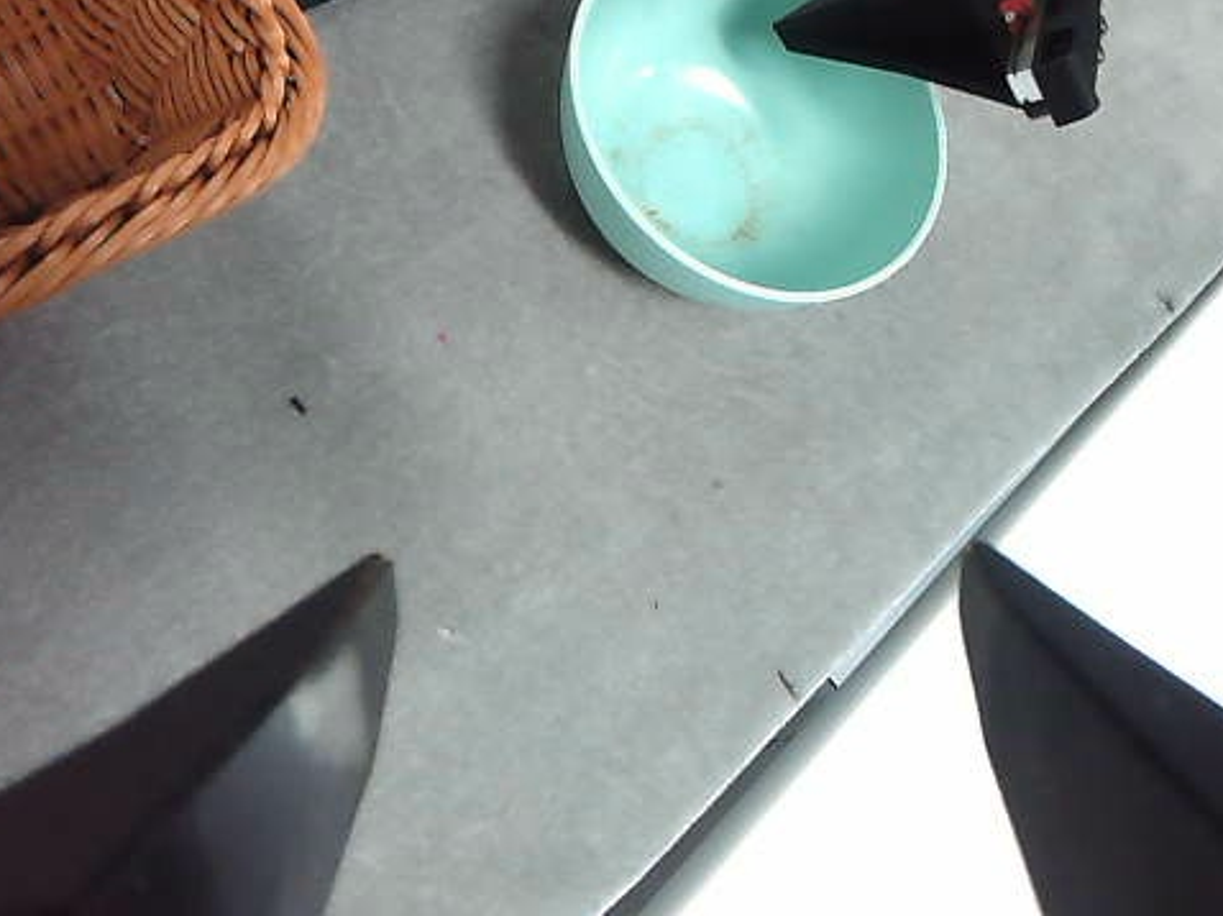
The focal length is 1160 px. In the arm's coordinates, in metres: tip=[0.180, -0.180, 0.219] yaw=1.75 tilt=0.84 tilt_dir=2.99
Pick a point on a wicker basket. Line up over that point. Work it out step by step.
Wicker basket: pixel (126, 57)
Going straight down, the gripper lands at: (414, 729)
Offset right in the picture ≈ -0.093 m
Offset up in the picture ≈ 0.156 m
Picture right, in the arm's axes = (cos(yaw), sin(yaw)) = (cos(1.75), sin(1.75)) = (-0.178, 0.984)
Picture up, in the arm's axes = (-sin(yaw), cos(yaw)) = (-0.984, -0.178)
Move = offset right × picture right + offset up × picture up = -0.093 × (-0.178, 0.984) + 0.156 × (-0.984, -0.178) = (-0.137, -0.119) m
Goal = tip + move = (0.180, -0.180) + (-0.137, -0.119) = (0.043, -0.299) m
Length of the move = √((-0.137)² + (-0.119)²) = 0.181 m
Lined up before moving (within 0.02 m)? 0.181 ≥ 0.02, so no
